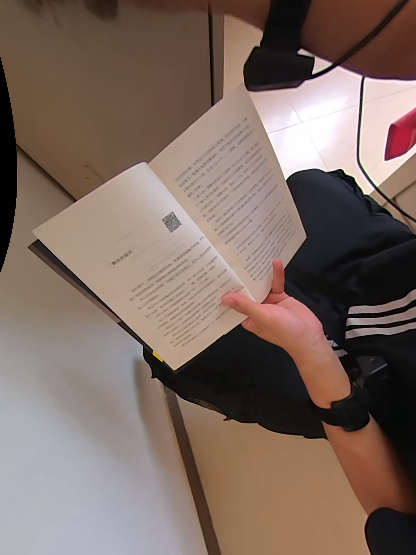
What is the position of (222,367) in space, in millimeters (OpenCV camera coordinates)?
(25, 157, 390)

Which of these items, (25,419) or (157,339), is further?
(25,419)

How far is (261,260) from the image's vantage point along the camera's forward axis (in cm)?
28.4

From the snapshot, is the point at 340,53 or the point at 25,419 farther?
the point at 25,419

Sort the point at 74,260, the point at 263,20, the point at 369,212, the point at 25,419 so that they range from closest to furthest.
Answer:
1. the point at 74,260
2. the point at 263,20
3. the point at 369,212
4. the point at 25,419

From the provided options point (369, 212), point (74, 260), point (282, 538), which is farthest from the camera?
point (282, 538)

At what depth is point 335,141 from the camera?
0.97m

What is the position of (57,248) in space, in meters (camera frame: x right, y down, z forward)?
(-0.128, -0.025, 0.192)

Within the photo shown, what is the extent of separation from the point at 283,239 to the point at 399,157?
2.103ft

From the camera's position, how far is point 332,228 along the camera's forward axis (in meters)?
0.50

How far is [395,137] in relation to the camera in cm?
58.3

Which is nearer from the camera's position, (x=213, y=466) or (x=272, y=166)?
(x=272, y=166)

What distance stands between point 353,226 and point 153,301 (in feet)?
1.51

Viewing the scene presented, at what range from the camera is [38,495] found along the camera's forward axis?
0.53 m

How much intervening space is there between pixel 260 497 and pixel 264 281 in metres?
0.75

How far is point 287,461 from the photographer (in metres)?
0.67

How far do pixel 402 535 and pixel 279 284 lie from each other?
26.0cm

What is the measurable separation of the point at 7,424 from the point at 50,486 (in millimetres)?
184

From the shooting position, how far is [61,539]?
1.605 feet

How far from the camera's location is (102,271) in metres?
0.21

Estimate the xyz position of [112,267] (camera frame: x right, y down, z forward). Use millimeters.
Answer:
(-89, -10, 212)

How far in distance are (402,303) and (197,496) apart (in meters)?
0.69

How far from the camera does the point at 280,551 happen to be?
0.65m
